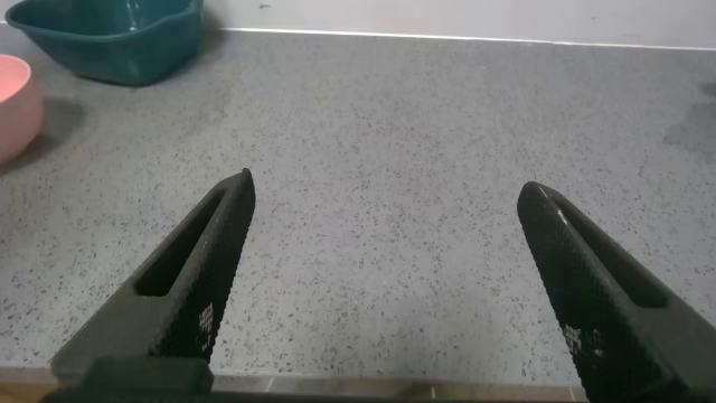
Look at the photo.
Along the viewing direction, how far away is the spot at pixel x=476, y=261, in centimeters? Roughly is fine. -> 30
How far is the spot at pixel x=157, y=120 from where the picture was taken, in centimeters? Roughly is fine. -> 44
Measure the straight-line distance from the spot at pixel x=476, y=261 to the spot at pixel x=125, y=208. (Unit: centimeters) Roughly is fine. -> 32
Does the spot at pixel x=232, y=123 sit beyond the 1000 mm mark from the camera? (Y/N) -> N
